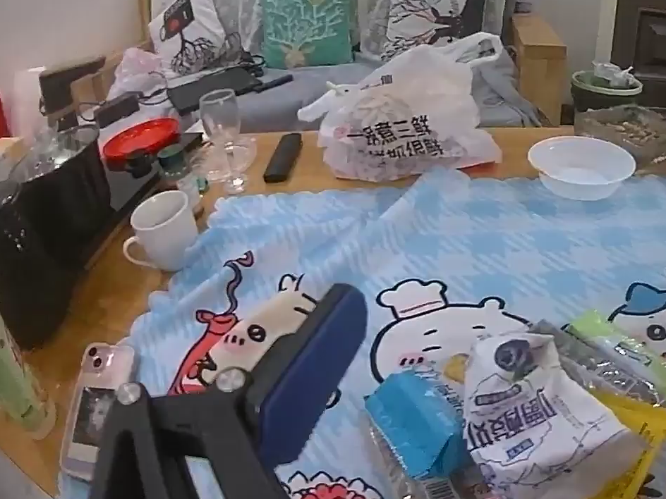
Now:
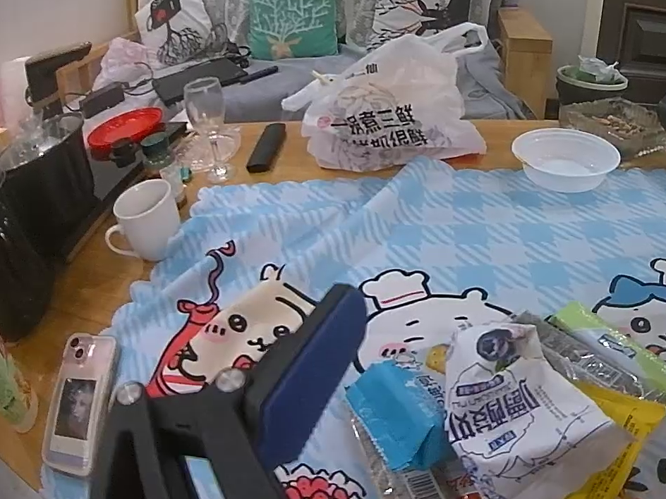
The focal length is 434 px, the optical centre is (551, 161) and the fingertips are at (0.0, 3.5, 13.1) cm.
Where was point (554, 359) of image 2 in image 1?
[571, 368]
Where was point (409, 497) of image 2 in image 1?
out of view
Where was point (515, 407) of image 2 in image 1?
[532, 416]
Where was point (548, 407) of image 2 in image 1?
[565, 415]
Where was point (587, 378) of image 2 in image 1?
[603, 386]
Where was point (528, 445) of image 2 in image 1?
[545, 453]
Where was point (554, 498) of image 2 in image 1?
out of view
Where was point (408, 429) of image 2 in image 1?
[427, 437]
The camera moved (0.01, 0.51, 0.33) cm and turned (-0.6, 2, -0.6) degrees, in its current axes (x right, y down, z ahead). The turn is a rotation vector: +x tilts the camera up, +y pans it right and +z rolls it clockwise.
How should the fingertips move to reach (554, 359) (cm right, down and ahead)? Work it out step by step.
In image 1: (571, 368)
Lens distortion: too large to triangulate
Depth ≈ 30.1 cm
Right of the camera ≈ 0.3 cm
Down from the camera ≈ 14.9 cm
Offset = (right, down, depth) − fingertips = (0.3, 14.9, 30.1) − (0.0, 3.5, 13.1) = (0.3, 11.4, 17.0) cm
Would the fingertips close on that exact spot? no
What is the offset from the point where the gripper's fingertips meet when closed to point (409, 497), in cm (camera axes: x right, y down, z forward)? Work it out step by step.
In image 1: out of view, so can't triangulate
Depth ≈ 18.7 cm
Right of the camera ≈ -8.3 cm
Down from the camera ≈ 19.8 cm
Offset = (right, down, depth) − fingertips = (-8.3, 19.8, 18.7) − (0.0, 3.5, 13.1) = (-8.3, 16.3, 5.6) cm
Would the fingertips close on that exact spot? no
